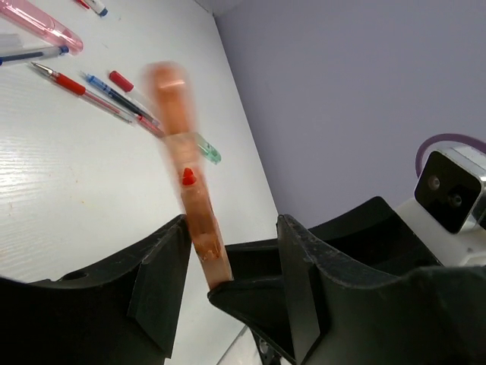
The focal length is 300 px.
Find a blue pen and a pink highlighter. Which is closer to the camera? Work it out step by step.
Blue pen: at (93, 80), depth ≈ 34.6 cm
Pink highlighter: at (20, 11), depth ≈ 29.0 cm
Comparison: 29.0 < 34.6
Closer: pink highlighter
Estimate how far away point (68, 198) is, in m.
0.280
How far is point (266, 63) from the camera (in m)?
0.832
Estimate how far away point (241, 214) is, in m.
0.599
